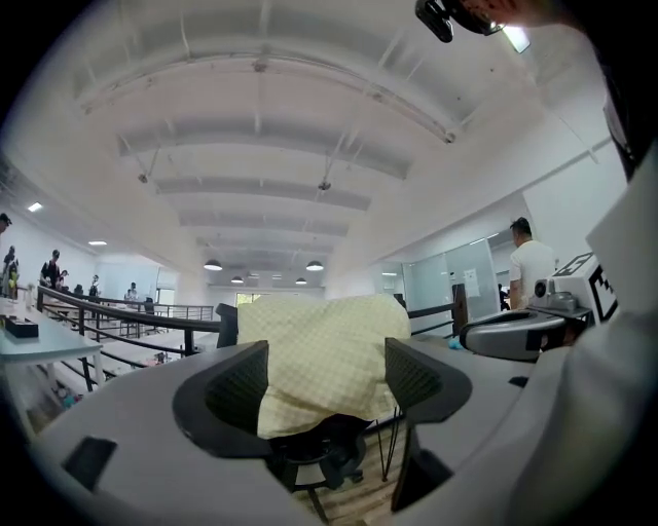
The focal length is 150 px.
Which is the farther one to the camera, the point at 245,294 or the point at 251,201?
the point at 245,294

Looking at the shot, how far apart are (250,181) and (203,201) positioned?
1.506 metres

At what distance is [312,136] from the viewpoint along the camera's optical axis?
2.146 meters

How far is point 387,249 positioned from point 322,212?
202.3 cm

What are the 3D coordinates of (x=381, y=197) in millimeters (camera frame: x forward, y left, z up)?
(3665, -1361, 1711)

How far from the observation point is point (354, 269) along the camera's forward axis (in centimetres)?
505.8

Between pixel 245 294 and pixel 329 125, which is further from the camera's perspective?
pixel 245 294

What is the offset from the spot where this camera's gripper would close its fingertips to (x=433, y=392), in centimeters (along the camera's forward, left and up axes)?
(-6.9, -3.1, 0.6)

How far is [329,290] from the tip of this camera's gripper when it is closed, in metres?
6.306

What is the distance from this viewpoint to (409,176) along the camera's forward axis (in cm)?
278.8

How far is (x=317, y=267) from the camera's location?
5136 millimetres

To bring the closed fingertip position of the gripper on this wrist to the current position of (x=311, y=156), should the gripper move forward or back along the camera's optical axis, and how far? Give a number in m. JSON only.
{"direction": "forward", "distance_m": 2.467}

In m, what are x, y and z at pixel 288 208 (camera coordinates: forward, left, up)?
(3.939, 1.068, 1.516)

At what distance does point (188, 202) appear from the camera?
308.4 cm

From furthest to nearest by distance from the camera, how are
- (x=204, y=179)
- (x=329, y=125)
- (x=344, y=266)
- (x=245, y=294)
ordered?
(x=245, y=294) > (x=344, y=266) > (x=204, y=179) > (x=329, y=125)

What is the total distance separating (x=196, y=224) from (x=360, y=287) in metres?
5.410

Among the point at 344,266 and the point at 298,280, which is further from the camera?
the point at 298,280

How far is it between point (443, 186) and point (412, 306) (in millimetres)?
3905

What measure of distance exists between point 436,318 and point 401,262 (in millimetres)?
2152

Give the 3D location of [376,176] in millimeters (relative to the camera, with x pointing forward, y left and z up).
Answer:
(3050, -1056, 1941)

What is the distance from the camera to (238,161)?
8.099 ft

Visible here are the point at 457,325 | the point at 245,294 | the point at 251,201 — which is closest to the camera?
the point at 457,325

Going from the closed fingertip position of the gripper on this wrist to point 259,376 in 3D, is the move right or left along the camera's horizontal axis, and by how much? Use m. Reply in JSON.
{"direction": "left", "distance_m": 0.046}

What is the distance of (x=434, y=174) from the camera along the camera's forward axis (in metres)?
2.233

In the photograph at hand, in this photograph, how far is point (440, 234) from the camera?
2.514 meters

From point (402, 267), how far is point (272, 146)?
4910 millimetres

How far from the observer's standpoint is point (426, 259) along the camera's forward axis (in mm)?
4422
